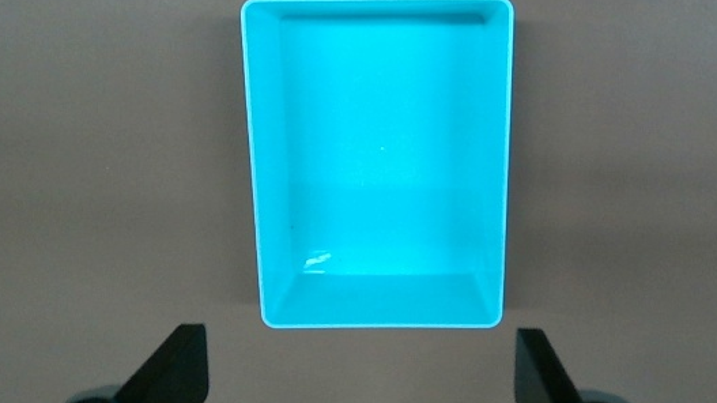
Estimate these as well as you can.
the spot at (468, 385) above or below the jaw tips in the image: below
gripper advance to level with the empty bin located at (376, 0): 31.3 cm
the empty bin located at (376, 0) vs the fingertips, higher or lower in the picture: higher
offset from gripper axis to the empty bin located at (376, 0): left by 0.8 cm; up by 15.2 cm
